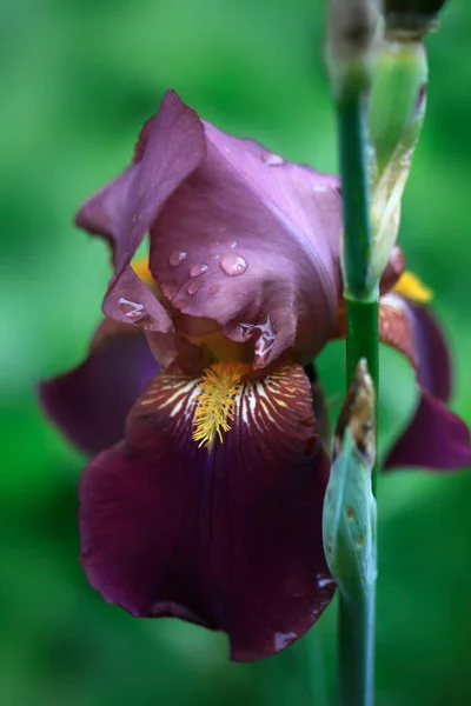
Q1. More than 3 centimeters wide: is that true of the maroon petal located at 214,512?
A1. Yes.

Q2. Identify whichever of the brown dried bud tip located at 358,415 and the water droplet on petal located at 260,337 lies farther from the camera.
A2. water droplet on petal

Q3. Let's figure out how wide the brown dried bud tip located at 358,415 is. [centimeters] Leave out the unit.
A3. 0.7

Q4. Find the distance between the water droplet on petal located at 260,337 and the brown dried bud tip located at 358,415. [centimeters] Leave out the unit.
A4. 5.7

